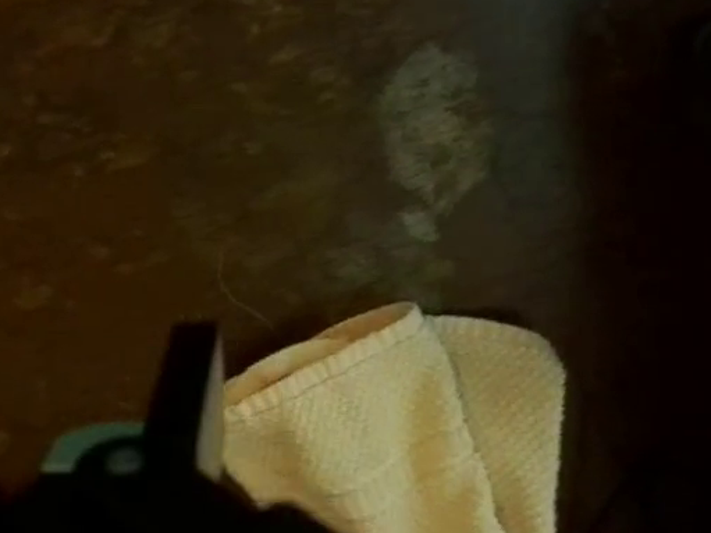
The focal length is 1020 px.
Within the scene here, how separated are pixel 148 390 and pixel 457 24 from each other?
0.215 meters

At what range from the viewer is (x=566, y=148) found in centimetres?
48.1

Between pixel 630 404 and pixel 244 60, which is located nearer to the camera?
pixel 244 60

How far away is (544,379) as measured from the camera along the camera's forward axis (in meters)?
0.517

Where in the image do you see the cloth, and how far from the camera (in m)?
(395,447), 0.482 m

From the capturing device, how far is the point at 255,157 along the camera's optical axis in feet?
1.431

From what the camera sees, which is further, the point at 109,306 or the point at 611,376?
the point at 611,376

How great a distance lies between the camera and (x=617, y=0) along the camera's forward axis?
1.505 feet

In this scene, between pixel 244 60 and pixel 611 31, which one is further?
pixel 611 31

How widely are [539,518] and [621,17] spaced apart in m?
0.251

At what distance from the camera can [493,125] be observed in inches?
18.29

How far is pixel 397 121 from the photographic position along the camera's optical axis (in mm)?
450

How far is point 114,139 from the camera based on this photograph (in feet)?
1.360

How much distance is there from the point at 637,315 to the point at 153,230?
0.255 meters

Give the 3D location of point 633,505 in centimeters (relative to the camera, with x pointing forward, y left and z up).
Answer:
(58.9, -15.6, -13.5)

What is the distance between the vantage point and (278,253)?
0.459m

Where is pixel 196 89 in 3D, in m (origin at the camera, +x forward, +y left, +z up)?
(0.417, 0.066, 0.073)

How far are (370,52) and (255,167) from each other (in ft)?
0.229
